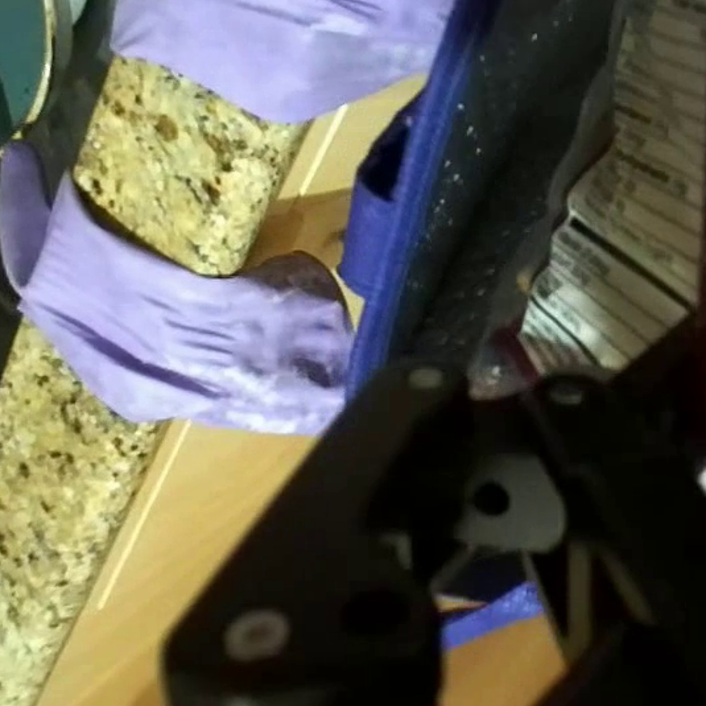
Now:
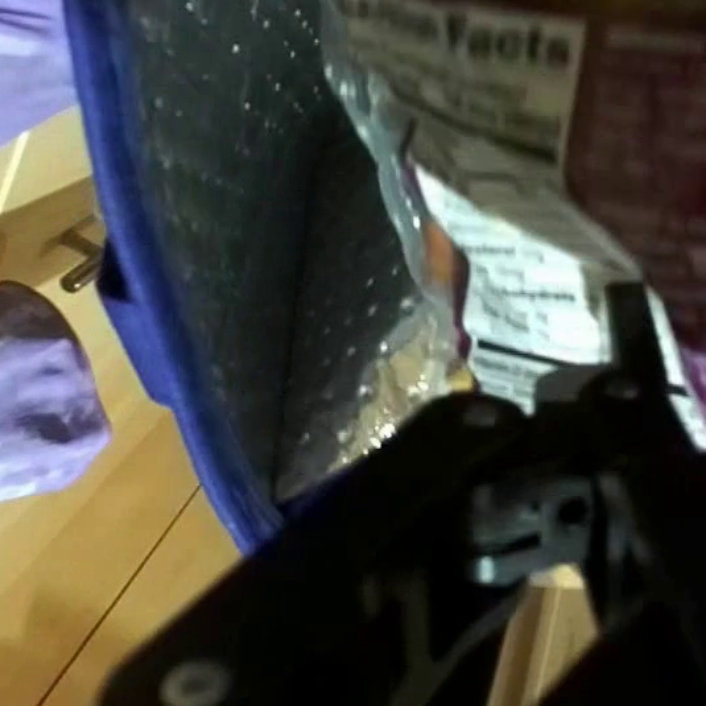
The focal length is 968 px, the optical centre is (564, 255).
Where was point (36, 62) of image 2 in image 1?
[361, 45]
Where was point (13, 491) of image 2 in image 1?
[278, 426]
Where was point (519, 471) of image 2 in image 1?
on the gripper
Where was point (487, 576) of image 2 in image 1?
on the gripper
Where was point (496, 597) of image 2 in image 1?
on the gripper
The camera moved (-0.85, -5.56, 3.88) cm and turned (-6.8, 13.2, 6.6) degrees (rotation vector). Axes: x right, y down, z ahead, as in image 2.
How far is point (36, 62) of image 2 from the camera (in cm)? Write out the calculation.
Match in image 1: (361, 45)
Lens distortion: small
Corrected for the turn = (361, 45) rotated by (6.8, -13.2, -6.6) degrees = (66, -61)
Parallax in y = -61 − 62 = -123 px
Pixels from centre = -61 − 255 = -316 px
Depth = (focal length × move down − pixels from centre × move ahead) ÷ parallax = (968 × (-5.56) − (-316) × 3.88) ÷ (-123) = (-5382.08 − (-1226.08)) ÷ (-123) = -4156 ÷ (-123) = 33.8 cm
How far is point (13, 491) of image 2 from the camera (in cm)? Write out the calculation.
Match in image 1: (278, 426)
Lens distortion: small
Corrected for the turn = (278, 426) rotated by (6.8, -13.2, -6.6) degrees = (38, 368)
Parallax in y = 368 − 491 = -123 px
Pixels from centre = 368 − 255 = 113 px
Depth = (focal length × move down − pixels from centre × move ahead) ÷ parallax = (968 × (-5.56) − 113 × 3.88) ÷ (-123) = (-5382.08 − 438.44) ÷ (-123) = -5820.52 ÷ (-123) = 47.3 cm
